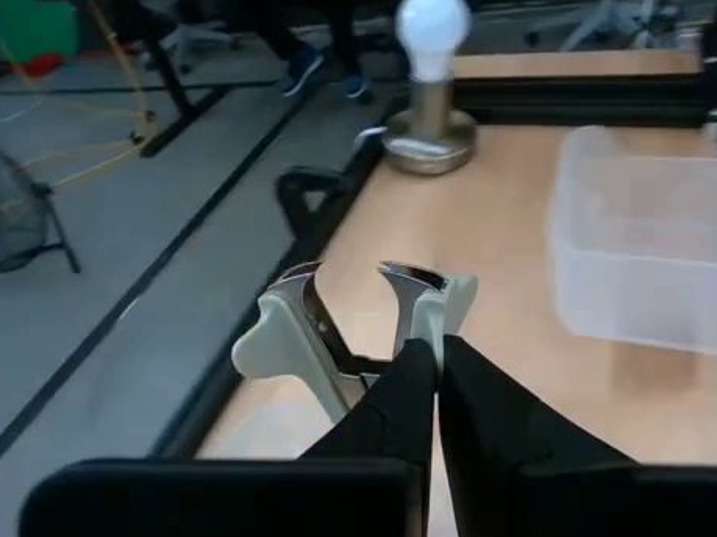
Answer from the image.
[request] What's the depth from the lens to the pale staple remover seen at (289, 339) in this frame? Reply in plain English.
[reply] Measured from the camera, the pale staple remover seen at (289, 339) is 5.2 inches away.
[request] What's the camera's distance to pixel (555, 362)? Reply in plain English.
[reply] The estimated depth of pixel (555, 362) from the camera is 12.5 inches.
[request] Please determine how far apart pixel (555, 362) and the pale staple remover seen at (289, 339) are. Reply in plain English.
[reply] Straight-line distance, pixel (555, 362) to the pale staple remover seen at (289, 339): 9.4 inches.
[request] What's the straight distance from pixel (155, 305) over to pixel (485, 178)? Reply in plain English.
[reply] A straight line from pixel (155, 305) to pixel (485, 178) would be 61.4 inches long.
